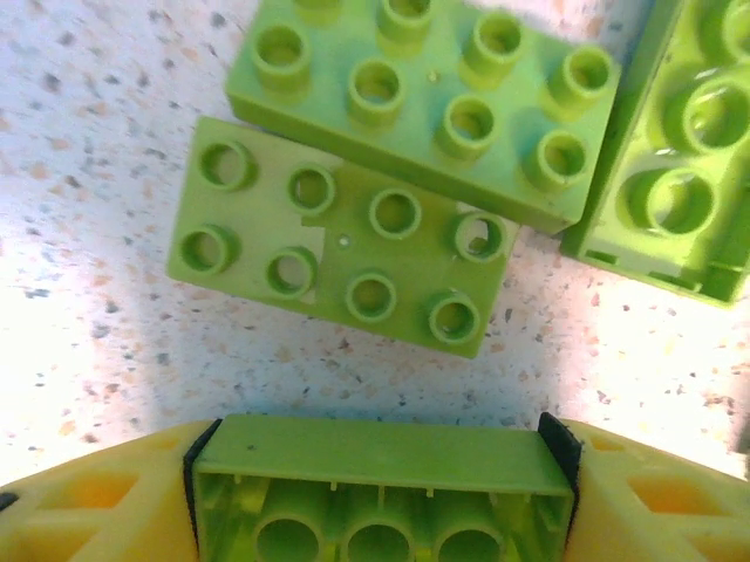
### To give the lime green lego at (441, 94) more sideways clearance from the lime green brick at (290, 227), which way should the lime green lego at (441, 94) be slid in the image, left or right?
Right

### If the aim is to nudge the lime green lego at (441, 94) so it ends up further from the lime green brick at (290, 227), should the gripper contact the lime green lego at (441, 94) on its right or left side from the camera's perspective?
Left

